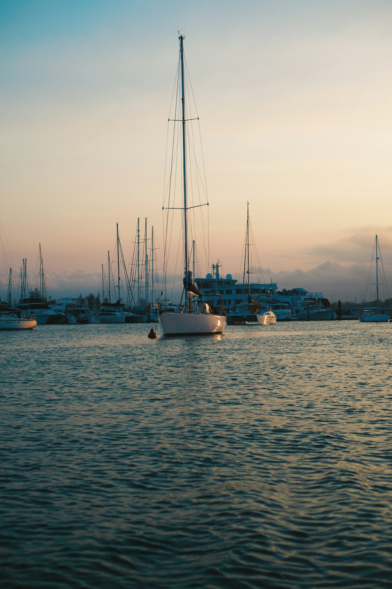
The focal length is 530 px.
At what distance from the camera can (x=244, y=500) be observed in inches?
330

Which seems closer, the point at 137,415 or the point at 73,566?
the point at 73,566

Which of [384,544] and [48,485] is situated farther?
[48,485]

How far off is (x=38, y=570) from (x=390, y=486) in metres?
5.79

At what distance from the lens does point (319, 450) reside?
11172mm

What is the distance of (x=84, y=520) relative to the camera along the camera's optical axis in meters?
7.56

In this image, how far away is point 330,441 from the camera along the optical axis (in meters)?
11.9

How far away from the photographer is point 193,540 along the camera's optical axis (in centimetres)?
689

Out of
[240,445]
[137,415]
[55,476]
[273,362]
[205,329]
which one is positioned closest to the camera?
[55,476]

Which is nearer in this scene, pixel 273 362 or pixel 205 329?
pixel 273 362

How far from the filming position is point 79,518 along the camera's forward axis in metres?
7.64

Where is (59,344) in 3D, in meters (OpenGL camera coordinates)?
(-13.53, -4.91, -52.72)

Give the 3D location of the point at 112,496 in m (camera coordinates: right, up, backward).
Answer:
(-1.34, -3.25, -8.55)

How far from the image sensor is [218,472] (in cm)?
973

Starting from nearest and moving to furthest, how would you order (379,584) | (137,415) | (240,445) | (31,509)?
(379,584) → (31,509) → (240,445) → (137,415)

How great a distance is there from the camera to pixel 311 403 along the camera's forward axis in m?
16.8

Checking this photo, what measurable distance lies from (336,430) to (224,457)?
11.8ft

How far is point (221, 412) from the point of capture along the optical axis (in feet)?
51.1

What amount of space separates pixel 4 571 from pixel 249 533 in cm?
308

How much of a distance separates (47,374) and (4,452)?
15639 mm

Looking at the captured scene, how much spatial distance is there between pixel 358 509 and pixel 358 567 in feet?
6.08

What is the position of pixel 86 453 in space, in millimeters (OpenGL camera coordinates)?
(-2279, -3318, -11109)

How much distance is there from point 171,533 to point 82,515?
1.48m
